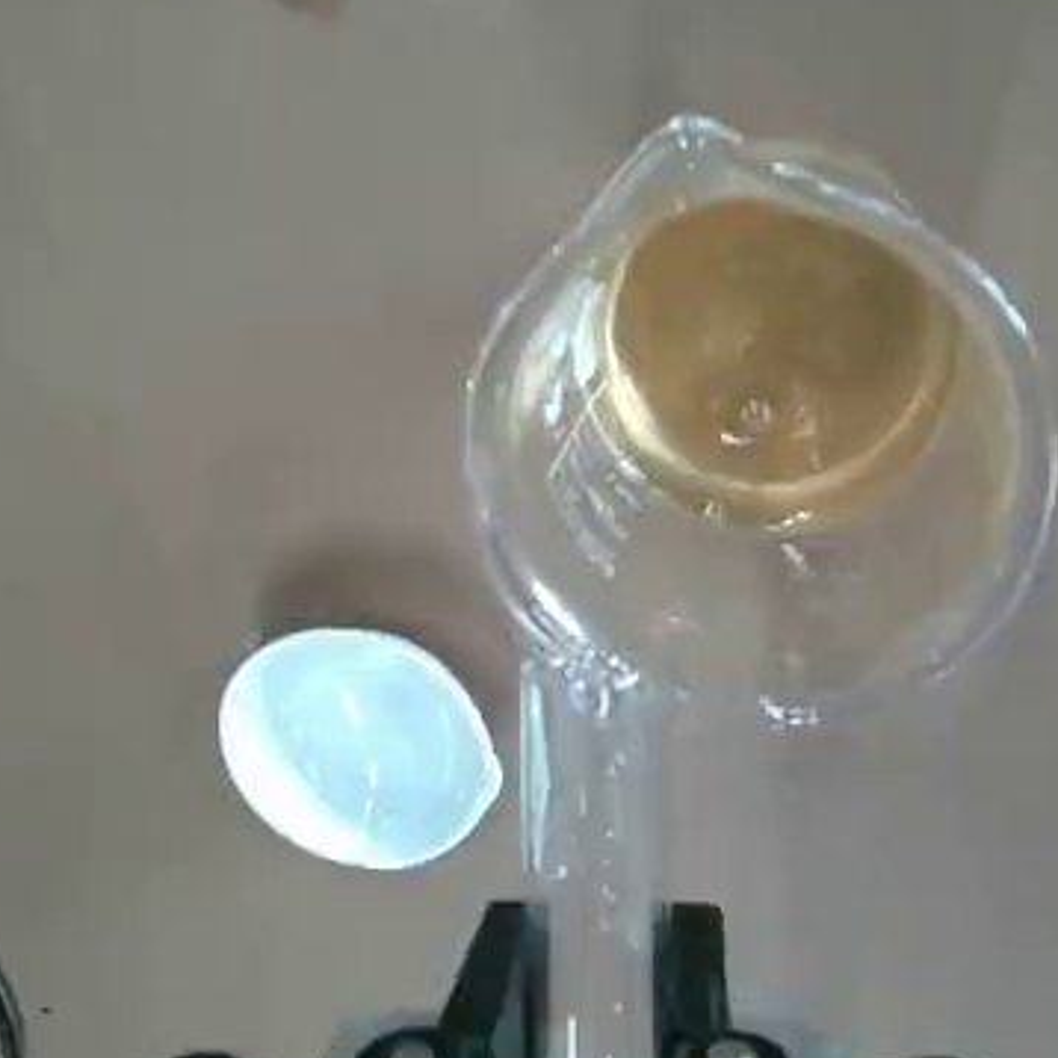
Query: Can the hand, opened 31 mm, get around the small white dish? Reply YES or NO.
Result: NO
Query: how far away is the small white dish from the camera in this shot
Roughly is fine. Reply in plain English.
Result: The camera is 276 mm from the small white dish.
